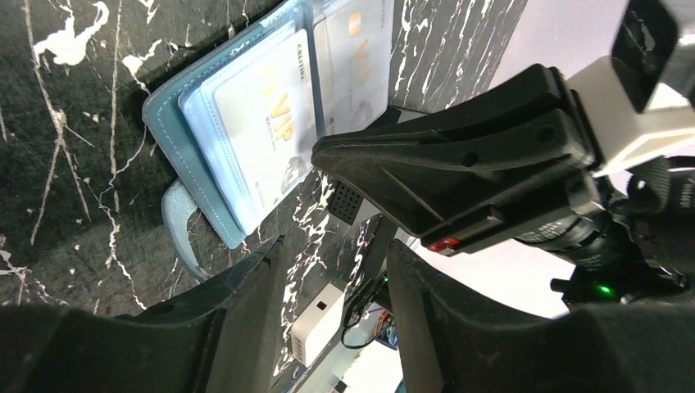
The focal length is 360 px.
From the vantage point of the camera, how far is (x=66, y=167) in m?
0.11

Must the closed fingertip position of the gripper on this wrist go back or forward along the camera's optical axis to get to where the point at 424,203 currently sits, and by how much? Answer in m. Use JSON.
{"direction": "forward", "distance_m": 0.046}

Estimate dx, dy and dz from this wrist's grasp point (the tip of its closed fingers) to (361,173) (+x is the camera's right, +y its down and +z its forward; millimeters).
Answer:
(14, -32, 47)

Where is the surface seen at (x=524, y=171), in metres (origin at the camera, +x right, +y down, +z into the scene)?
(0.084, -0.013, 0.162)

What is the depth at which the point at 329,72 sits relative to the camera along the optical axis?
0.18 meters

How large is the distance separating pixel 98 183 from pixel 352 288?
1.484ft

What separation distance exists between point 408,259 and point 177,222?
0.332ft

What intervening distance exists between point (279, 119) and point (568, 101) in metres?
0.13

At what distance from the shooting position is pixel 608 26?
1.735ft

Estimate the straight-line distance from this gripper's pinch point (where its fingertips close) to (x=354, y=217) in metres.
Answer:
0.14

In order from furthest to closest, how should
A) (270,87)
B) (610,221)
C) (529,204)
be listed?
(610,221) > (529,204) > (270,87)

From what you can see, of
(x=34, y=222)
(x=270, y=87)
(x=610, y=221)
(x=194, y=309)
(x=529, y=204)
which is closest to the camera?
(x=194, y=309)

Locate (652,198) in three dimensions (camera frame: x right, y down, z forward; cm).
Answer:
(15.9, -0.1, 17.8)

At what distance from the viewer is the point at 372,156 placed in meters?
0.18

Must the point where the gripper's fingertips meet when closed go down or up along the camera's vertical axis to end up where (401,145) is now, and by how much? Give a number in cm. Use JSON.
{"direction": "up", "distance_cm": 4.6}

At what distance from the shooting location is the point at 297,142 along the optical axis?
190 mm

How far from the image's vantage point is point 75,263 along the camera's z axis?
128 mm

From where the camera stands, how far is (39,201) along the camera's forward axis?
0.11m

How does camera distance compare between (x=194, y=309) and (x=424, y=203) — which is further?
(x=424, y=203)

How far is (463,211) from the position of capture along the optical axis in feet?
0.61

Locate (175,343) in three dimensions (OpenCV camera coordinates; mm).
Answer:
(-23, 20, 50)

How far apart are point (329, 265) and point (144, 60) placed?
302 mm

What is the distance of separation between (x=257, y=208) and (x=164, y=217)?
5.1cm

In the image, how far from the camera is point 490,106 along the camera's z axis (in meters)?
0.17

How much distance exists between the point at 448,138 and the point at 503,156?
33 millimetres

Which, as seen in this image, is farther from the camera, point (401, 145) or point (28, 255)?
point (401, 145)

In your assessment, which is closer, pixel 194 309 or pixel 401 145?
pixel 194 309
